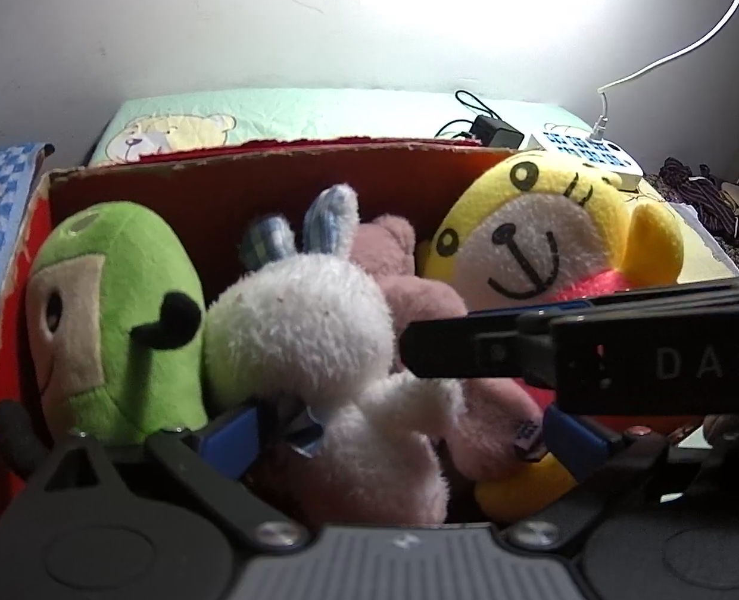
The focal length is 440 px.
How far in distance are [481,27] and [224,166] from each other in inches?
23.21

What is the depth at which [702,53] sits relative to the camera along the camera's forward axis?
68.9 cm

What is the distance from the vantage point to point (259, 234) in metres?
0.215

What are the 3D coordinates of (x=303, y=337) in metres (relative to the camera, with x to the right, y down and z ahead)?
(-0.022, 0.012, 0.143)

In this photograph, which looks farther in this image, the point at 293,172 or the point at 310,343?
the point at 293,172

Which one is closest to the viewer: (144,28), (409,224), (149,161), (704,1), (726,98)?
(149,161)

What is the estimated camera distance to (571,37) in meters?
0.630

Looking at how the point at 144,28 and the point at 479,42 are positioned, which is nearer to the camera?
the point at 144,28

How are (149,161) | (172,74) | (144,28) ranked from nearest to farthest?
1. (149,161)
2. (144,28)
3. (172,74)

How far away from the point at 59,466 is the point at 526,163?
8.95 inches

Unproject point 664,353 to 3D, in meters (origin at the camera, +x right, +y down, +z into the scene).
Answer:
(0.052, 0.010, 0.065)

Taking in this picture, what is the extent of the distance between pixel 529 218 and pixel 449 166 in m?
0.069

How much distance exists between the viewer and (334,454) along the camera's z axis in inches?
5.45

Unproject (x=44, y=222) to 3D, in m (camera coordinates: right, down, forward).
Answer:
(-0.150, -0.034, 0.161)

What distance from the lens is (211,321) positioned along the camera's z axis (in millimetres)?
155

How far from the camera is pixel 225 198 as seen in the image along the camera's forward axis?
20.9 centimetres

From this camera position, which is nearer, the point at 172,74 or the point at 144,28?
the point at 144,28

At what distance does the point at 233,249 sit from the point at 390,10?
508mm

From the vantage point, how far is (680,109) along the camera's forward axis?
2.664ft

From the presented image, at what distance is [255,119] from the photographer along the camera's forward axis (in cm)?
50.0

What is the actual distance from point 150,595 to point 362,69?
0.680m

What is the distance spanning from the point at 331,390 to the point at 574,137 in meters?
0.578

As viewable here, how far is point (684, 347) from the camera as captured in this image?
0.063 m
